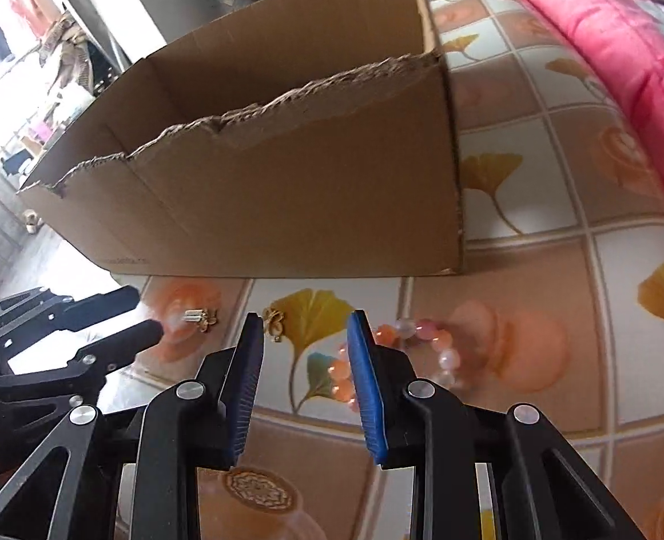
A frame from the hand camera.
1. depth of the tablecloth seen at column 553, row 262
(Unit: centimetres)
It's 14.8 cm away.
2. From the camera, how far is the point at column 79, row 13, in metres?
Roughly 1.042 m from the viewpoint.
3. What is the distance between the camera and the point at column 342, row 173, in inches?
Somewhere near 4.9 in.
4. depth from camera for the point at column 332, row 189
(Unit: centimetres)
It's about 13.2 cm away.
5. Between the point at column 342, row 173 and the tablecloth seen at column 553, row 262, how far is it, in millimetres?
I'd say 112 mm.
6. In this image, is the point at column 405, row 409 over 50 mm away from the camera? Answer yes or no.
Yes.
